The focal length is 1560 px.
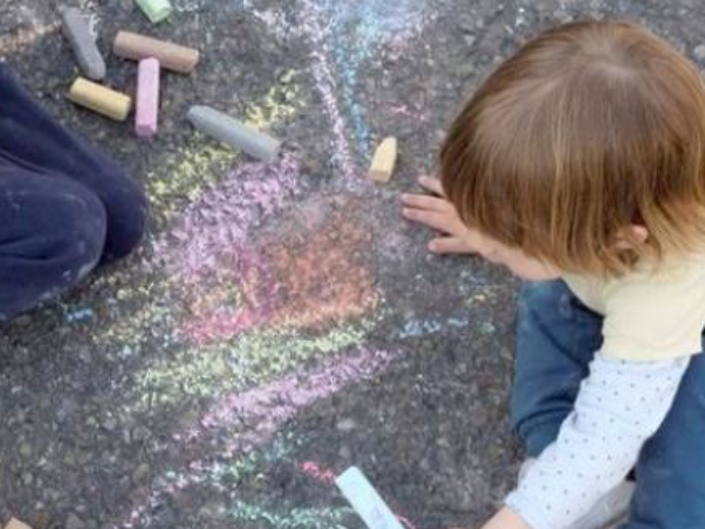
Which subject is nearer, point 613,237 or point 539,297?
point 613,237

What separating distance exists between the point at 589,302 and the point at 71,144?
3.41 feet

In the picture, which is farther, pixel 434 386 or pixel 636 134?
pixel 434 386

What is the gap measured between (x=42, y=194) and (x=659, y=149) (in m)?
1.12

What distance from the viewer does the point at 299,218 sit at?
10.4ft

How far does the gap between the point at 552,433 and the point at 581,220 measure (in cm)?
56

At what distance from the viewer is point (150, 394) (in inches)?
116

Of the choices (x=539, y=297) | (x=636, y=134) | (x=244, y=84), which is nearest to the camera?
(x=636, y=134)

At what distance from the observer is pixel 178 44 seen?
3380 mm

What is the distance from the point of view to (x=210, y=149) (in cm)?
327

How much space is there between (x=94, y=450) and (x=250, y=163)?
0.72m

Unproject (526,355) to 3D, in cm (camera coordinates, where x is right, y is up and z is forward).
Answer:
(31, -16, 283)

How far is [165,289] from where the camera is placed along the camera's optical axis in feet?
10.1

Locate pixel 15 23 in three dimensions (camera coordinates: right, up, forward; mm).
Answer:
(-738, 528, 3397)

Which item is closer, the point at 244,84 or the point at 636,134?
the point at 636,134

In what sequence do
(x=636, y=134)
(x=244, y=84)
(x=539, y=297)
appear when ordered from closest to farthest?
(x=636, y=134)
(x=539, y=297)
(x=244, y=84)

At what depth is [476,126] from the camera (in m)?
2.32

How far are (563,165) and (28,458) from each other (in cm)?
121

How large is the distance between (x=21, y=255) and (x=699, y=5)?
5.21 feet

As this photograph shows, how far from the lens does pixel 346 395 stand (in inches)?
117

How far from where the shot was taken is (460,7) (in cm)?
346

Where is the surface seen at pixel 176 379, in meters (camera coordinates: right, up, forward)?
(-0.34, -0.22, 2.98)

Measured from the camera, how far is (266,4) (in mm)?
3455
